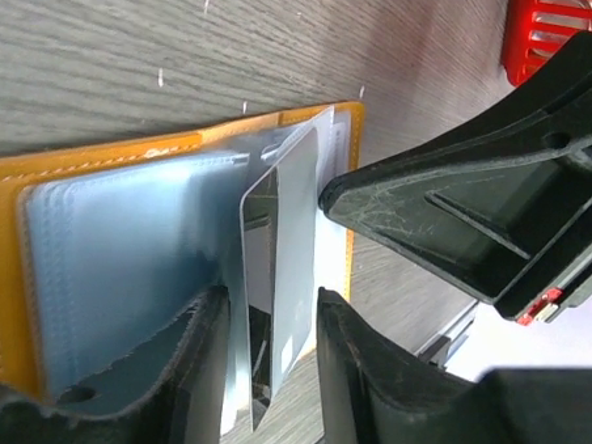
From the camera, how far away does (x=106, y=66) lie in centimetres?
10.6

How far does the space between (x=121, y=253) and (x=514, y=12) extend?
0.38 m

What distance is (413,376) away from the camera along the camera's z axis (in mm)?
81

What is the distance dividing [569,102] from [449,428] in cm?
17.9

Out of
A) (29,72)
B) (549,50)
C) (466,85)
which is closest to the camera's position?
(29,72)

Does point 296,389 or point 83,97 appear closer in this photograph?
point 83,97

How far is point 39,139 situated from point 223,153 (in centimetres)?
4.9

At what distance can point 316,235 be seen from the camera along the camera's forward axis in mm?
187

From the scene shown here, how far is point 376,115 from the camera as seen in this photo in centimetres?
23.5

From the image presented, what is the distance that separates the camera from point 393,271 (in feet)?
1.08

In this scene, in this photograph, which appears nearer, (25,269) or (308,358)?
(25,269)

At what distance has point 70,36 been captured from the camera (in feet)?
0.32

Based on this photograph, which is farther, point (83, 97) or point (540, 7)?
point (540, 7)

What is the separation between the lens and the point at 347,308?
121 millimetres

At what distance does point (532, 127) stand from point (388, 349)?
0.401 ft

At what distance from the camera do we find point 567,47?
0.20 metres

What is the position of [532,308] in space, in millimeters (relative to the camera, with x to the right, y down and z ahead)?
(89, 33, 195)

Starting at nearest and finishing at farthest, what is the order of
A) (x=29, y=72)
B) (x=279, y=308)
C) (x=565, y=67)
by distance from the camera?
1. (x=29, y=72)
2. (x=279, y=308)
3. (x=565, y=67)

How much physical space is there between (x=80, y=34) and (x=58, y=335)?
60 millimetres

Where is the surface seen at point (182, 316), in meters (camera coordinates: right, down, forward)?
(-0.025, 0.021, 0.113)

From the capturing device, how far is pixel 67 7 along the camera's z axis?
0.10 m

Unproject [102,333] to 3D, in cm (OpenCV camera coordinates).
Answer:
(-4.3, 2.5, 11.3)

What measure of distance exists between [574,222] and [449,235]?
4.3 cm
